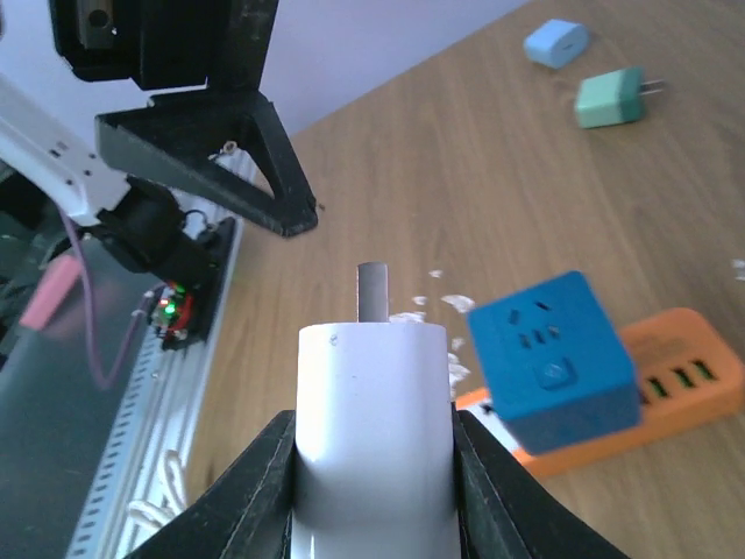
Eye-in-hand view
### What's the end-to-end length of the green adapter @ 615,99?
around 7.3 cm

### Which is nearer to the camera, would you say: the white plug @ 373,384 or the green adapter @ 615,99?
the white plug

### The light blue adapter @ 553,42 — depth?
around 44.2 cm

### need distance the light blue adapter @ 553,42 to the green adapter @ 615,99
around 12.6 cm

